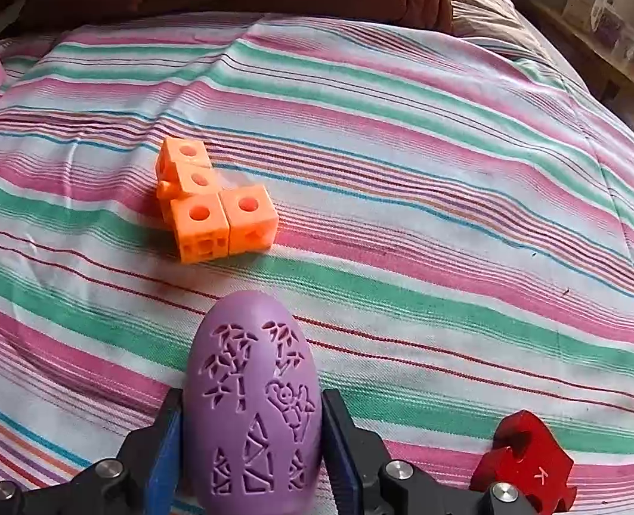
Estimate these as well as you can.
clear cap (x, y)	not in this picture
